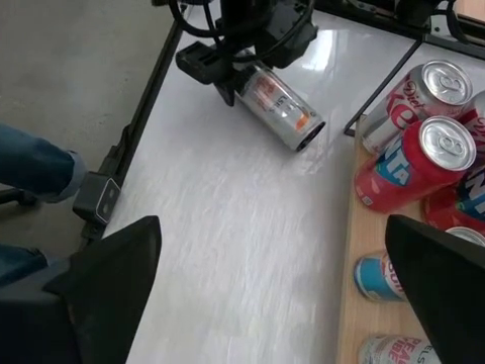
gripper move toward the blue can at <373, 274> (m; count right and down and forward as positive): (0.115, 0.136, 0.166)
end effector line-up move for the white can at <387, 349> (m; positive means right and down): (0.118, 0.183)
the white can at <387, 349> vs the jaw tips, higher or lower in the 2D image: lower
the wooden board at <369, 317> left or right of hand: right
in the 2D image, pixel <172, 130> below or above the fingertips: above
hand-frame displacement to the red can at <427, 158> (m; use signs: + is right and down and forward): (0.148, 0.022, 0.171)
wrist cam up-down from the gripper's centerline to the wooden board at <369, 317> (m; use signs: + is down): 0.194
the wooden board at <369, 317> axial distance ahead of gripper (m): 0.172
